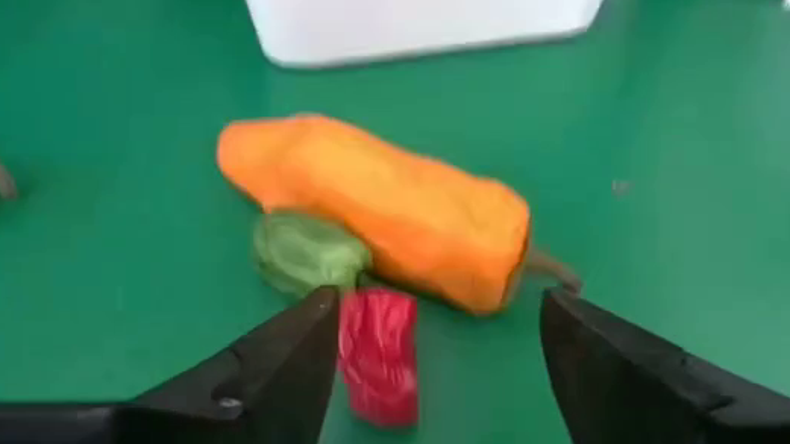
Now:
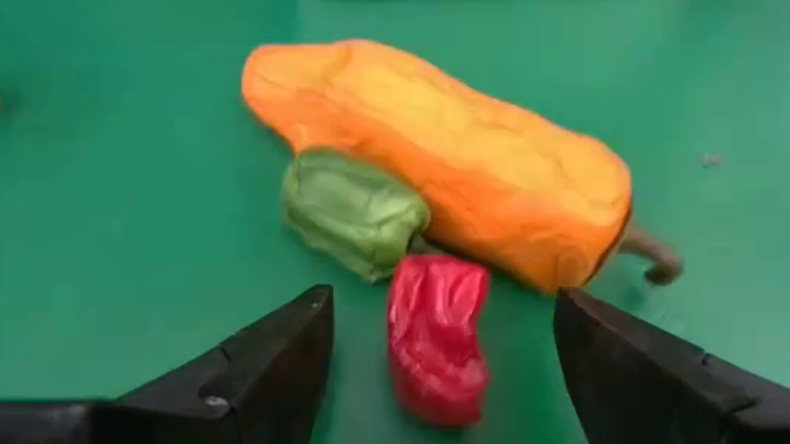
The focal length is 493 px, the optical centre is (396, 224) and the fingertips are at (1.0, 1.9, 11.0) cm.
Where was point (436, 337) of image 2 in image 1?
[375, 355]
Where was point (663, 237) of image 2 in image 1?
[562, 258]
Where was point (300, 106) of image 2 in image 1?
[264, 174]
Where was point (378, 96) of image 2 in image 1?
[325, 163]
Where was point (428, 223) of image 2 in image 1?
[371, 263]
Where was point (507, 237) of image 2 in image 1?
[432, 270]
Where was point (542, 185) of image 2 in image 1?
[456, 226]
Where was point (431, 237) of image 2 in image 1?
[375, 274]
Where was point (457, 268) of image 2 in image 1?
[390, 299]
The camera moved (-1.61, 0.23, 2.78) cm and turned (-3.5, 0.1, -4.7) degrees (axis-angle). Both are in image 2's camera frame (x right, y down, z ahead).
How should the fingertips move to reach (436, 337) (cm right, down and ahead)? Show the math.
Match in image 1: (375, 355)
Lens distortion: small
Without the rotation = (375, 355) rotated by (3.5, -0.1, 4.7) degrees = (365, 321)
Disparity in x = 365 − 436 = -71 px
Pixels from centre = 365 − 396 = -31 px
Depth = (focal length × move right − pixels from centre × move ahead) ÷ disparity = (493 × (-1.61) − (-31) × 2.78) ÷ (-71) = (-793.73 − (-86.18)) ÷ (-71) = -707.55 ÷ (-71) = 10.0 cm
Right of the camera = (x − centre x) × depth ÷ focal length = (436 − 396) × 10.0 ÷ 493 = 0.8 cm
Down from the camera = (y − centre y) × depth ÷ focal length = (337 − 224) × 10.0 ÷ 493 = 2.3 cm
Offset = (right, down, depth) − fingertips = (0.8, 2.3, 10.0) − (1.0, 1.9, 11.0) = (-0.2, 0.4, -1.0) cm
If I closed now, would that point be between the fingertips? yes
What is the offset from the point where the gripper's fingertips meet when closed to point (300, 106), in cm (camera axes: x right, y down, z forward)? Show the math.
Match in image 1: (264, 174)
Lens distortion: small
Without the rotation = (264, 174) rotated by (3.5, -0.1, 4.7) degrees = (268, 133)
Disparity in x = 268 − 300 = -32 px
Pixels from centre = 268 − 396 = -128 px
Depth = (focal length × move right − pixels from centre × move ahead) ÷ disparity = (493 × (-1.61) − (-128) × 2.78) ÷ (-32) = (-793.73 − (-355.84)) ÷ (-32) = -437.89 ÷ (-32) = 13.7 cm
Right of the camera = (x − centre x) × depth ÷ focal length = (300 − 396) × 13.7 ÷ 493 = -2.7 cm
Down from the camera = (y − centre y) × depth ÷ focal length = (106 − 224) × 13.7 ÷ 493 = -3.3 cm
Offset = (right, down, depth) − fingertips = (-2.7, -3.3, 13.7) − (1.0, 1.9, 11.0) = (-3.7, -5.2, 2.7) cm
If I closed now, would that point be between the fingertips? no
